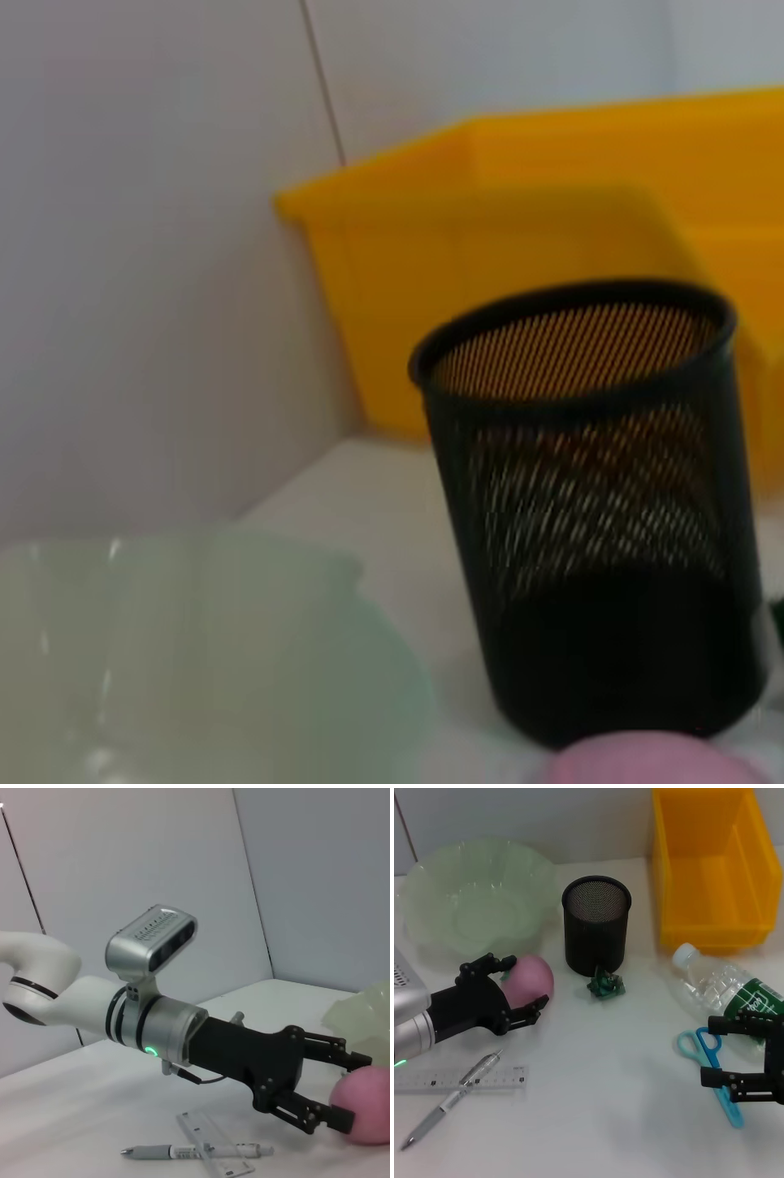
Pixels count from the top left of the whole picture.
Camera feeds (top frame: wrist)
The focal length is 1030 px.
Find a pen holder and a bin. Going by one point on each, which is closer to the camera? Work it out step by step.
Pen holder: at (595, 513), depth ≈ 24.8 cm
Bin: at (615, 209), depth ≈ 33.4 cm
Depths: 24.8 < 33.4
Closer to the camera: pen holder
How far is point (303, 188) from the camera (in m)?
0.438
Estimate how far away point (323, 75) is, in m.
0.458
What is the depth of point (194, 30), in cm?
39.8
